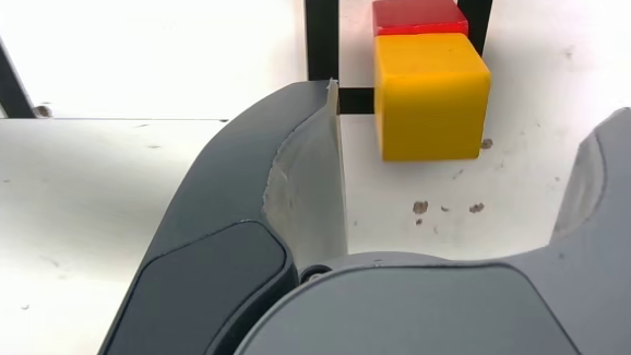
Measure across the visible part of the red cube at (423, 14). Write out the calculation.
Real size ≈ 4.1 cm
Opposite edges: (373, 15), (462, 14)
Size in pixels = √((462 - 373)² + (15 - 14)²) = 89 px
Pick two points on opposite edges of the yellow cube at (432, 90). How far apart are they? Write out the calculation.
Real size ≈ 5.4 cm
Opposite edges: (432, 34), (432, 160)
Size in pixels = 160 - 34 = 126 px
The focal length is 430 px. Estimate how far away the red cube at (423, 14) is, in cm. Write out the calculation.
Distance from the camera = focal length · real size / size in pixels = 430 · 4.1 / 89 = 19.8 cm
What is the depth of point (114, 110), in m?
0.259
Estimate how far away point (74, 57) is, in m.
0.240
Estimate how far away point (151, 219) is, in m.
0.309
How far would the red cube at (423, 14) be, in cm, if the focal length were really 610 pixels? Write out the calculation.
Distance from the camera = focal length · real size / size in pixels = 610 · 4.1 / 89 = 28.1 cm
